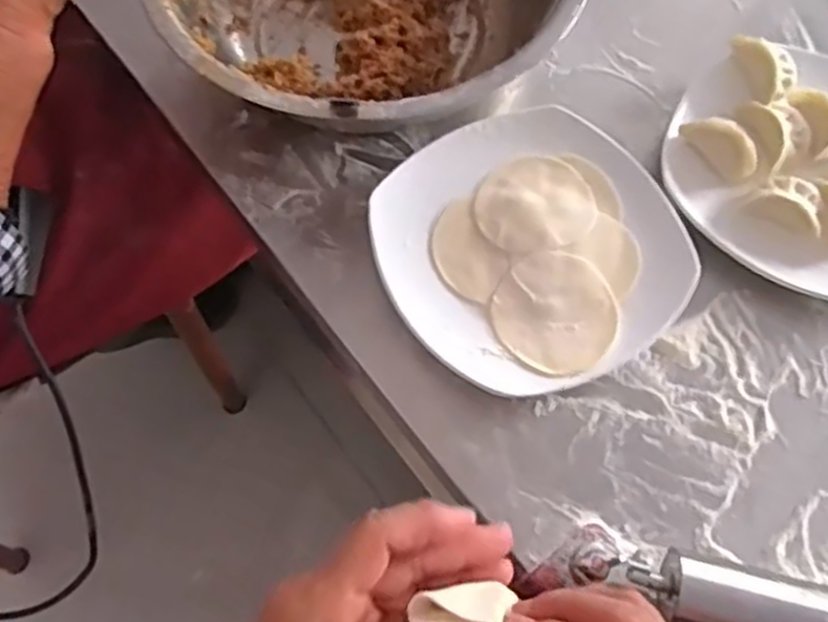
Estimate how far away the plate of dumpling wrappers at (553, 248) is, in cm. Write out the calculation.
Opposite edges: (406, 326), (652, 178)
Actual size ≈ 17.7 cm
Size in pixels = √((652 − 406)² + (326 − 178)²) = 287 px
Focal length ≈ 780 px
Depth = focal length × actual size ÷ size in pixels = 780 × 17.7 ÷ 287 = 48.1 cm
